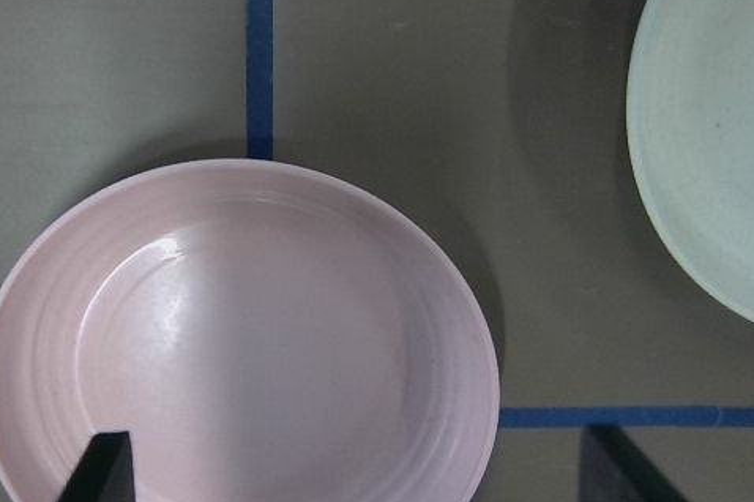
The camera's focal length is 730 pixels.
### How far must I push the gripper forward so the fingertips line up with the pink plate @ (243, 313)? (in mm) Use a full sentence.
Projected onto the approach axis, the distance from the fingertips to the pink plate @ (243, 313) comes to 129 millimetres.

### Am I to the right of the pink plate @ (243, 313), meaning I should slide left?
Yep.

